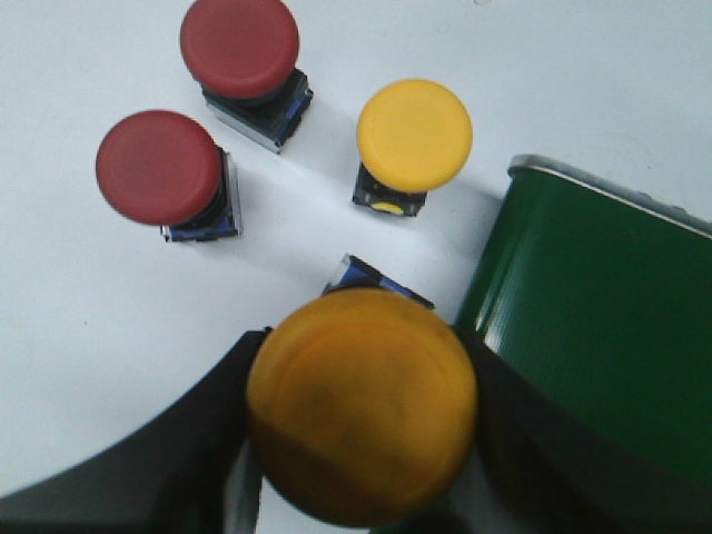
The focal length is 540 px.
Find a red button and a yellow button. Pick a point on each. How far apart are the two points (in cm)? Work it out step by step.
Red button: at (159, 166), depth: about 17.0 cm
Yellow button: at (414, 127), depth: about 17.7 cm
Difference in the image plane: about 8.1 cm
Depth difference = 17.7 - 17.0 = 0.7 cm
Total distance = sqrt(difference in the image plane^2 + depth difference^2) = sqrt(8.1^2 + 0.7^2) = 8.1 cm
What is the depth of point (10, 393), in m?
0.23
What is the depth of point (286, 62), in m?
0.18
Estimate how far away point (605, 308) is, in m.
0.18
